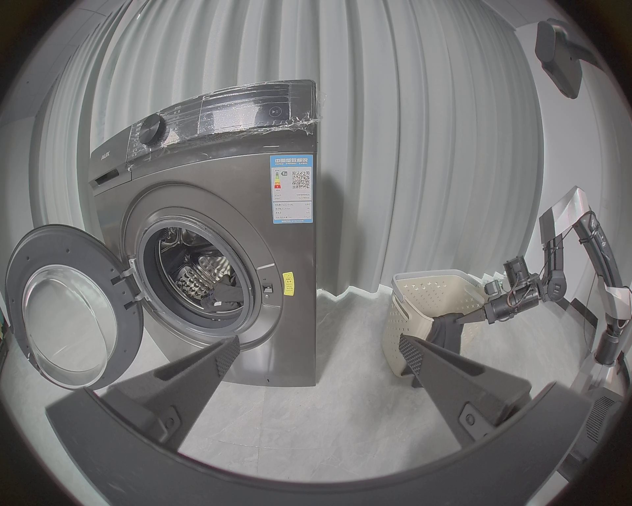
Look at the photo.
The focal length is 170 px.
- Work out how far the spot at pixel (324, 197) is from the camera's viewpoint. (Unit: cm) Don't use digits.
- eighty-three centimetres
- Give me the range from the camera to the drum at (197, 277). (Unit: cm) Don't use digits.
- sixty-two centimetres
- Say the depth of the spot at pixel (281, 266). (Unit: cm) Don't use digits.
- thirty-one centimetres
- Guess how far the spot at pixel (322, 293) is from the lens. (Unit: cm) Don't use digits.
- one hundred five centimetres
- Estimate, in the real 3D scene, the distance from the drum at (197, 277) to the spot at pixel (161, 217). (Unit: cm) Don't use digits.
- forty-three centimetres
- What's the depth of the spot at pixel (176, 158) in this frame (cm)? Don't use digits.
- twenty-two centimetres
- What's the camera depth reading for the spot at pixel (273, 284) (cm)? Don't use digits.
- thirty-three centimetres
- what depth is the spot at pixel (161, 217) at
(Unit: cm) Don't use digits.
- twenty-seven centimetres
